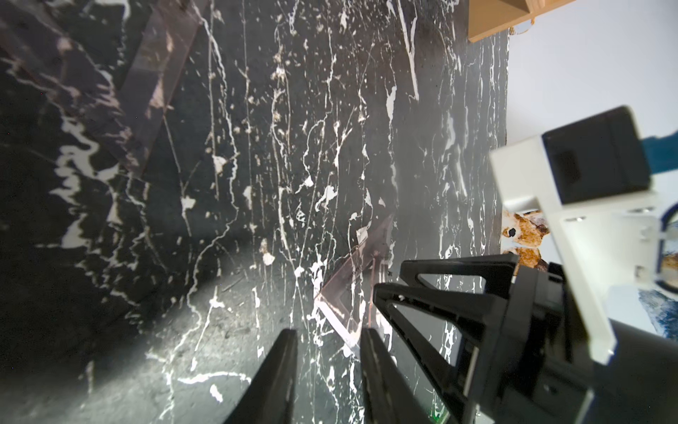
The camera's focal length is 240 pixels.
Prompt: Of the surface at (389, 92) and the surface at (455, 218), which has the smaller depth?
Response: The surface at (389, 92)

